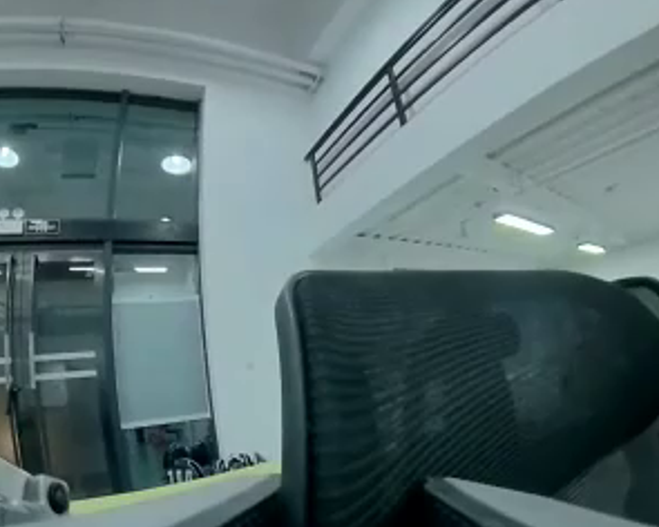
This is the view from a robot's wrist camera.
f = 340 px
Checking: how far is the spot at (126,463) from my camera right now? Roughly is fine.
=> I'd say 2.7 meters.
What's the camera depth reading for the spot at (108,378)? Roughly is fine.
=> 2.9 meters.
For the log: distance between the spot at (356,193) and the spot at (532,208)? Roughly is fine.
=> Looks like 2.3 meters.
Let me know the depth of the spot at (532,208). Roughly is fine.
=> Somewhere near 3.7 meters.
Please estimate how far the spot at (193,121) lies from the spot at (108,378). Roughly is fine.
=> Straight line: 3.1 meters.
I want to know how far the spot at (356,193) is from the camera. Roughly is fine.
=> I'd estimate 3.2 meters.
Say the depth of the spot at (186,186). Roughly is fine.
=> 3.8 meters from the camera.
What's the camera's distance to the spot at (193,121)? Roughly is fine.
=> Estimated at 4.1 meters.
